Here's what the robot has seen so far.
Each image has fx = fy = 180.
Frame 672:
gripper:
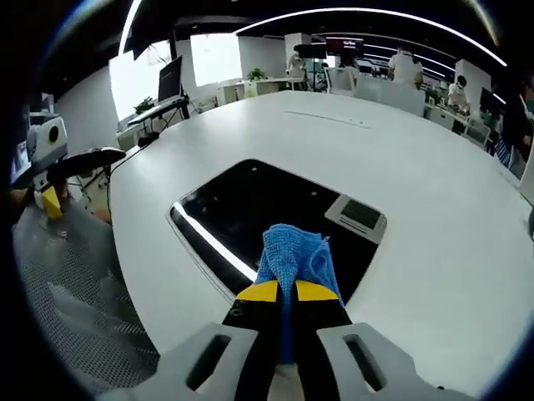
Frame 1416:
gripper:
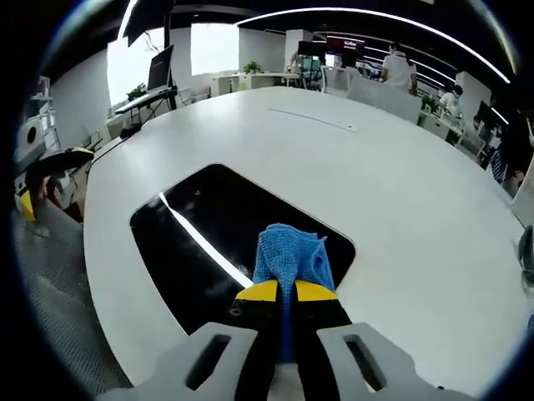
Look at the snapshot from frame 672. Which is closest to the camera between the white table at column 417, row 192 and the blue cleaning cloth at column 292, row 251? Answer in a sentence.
It looks like the blue cleaning cloth is nearer.
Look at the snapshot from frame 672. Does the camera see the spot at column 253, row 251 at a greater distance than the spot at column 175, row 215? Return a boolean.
false
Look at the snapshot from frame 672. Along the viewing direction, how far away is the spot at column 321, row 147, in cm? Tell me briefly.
Looks like 30.7 centimeters.
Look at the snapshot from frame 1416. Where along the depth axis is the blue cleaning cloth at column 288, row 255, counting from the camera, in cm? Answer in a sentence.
The camera is 10.9 centimeters from the blue cleaning cloth at column 288, row 255.
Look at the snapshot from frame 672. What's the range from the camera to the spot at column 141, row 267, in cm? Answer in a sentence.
The depth is 14.3 centimeters.
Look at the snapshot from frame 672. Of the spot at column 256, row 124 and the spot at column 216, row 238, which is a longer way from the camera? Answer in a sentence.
The spot at column 256, row 124 is farther.
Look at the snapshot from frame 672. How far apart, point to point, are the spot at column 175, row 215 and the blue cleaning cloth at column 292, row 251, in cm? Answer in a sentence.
I get 16.5 centimeters.
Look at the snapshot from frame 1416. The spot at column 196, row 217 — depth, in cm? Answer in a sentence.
It's roughly 17.4 centimeters from the lens.
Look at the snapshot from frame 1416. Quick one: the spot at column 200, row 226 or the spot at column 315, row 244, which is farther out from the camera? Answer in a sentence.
The more distant is the spot at column 200, row 226.
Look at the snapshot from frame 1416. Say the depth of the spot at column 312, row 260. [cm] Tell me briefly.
Approximately 11.3 centimeters.
